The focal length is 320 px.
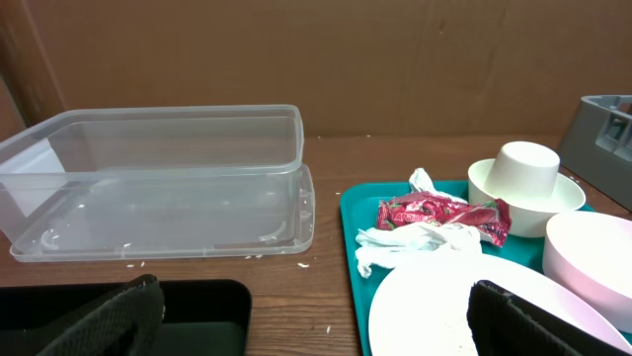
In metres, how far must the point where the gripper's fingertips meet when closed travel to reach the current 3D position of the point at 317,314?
0.204

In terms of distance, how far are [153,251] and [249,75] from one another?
0.343 meters

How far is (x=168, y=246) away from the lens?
1.140 feet

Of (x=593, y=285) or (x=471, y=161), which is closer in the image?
(x=593, y=285)

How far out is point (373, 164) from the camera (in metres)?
0.520

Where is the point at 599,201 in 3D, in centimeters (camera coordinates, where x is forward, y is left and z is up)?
(42.7, -38.1, -3.0)

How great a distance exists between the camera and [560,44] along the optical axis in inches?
21.49

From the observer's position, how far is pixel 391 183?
432mm

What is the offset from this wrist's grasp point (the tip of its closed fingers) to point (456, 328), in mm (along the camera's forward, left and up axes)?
(166, -116, -89)

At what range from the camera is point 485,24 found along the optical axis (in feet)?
1.721

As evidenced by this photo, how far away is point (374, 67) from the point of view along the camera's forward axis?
557 millimetres

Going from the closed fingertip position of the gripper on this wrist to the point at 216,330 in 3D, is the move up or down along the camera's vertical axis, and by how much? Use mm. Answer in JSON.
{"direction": "down", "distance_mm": 92}

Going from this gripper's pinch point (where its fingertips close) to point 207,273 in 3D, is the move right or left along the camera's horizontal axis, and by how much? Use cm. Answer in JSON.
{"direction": "left", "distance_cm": 10.8}

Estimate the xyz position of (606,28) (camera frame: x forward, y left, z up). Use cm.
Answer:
(53.6, -48.9, 25.4)

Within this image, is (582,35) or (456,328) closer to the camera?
(456,328)

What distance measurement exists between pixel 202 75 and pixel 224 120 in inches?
6.47

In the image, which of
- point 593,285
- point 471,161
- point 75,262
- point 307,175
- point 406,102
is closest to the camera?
point 593,285

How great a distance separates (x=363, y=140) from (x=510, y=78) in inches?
11.20

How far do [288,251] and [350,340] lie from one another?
0.116m

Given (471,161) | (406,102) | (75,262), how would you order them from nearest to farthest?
(75,262) < (471,161) < (406,102)

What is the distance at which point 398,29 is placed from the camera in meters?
0.525

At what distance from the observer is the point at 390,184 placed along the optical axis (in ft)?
1.410

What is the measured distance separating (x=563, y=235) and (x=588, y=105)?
0.292m

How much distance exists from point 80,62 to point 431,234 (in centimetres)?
62.0

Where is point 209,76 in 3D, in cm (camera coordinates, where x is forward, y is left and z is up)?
(55.9, 18.7, 17.9)

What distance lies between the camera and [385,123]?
2.010ft

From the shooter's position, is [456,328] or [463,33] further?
[463,33]
